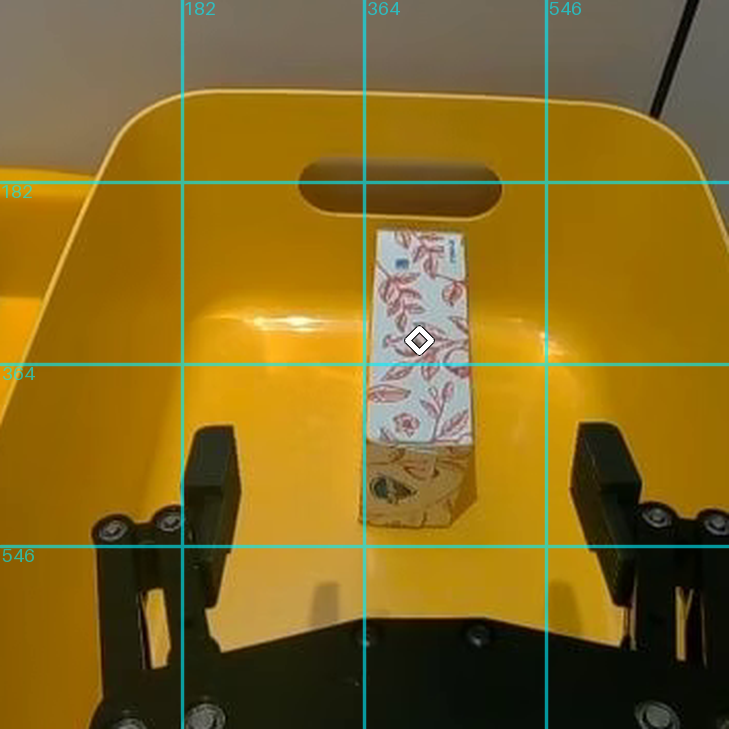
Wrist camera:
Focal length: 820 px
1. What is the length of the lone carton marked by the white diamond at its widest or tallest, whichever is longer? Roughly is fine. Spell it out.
Four inches
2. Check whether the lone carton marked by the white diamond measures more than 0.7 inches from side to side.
Yep
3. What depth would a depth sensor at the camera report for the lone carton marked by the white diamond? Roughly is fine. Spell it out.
Eleven inches
